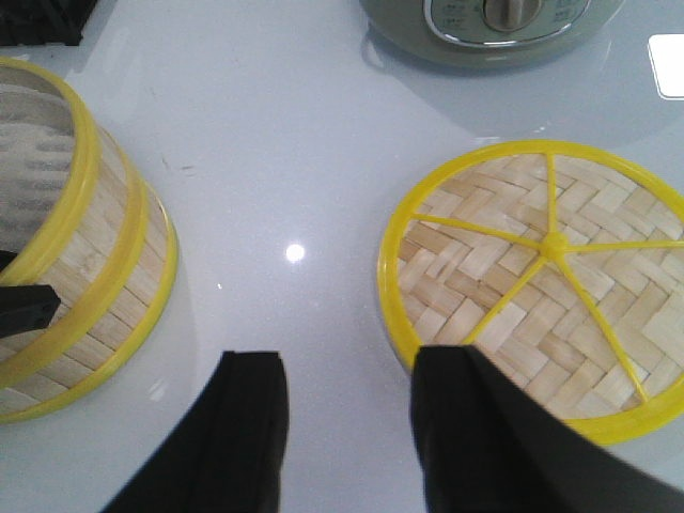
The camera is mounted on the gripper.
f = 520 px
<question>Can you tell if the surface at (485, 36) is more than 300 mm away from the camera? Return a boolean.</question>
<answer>True</answer>
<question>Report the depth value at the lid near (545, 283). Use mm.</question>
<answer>Approximately 324 mm.</answer>
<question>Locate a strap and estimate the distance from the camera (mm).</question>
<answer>I don't see a strap.</answer>
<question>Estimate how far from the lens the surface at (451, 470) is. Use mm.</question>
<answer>Approximately 75 mm.</answer>
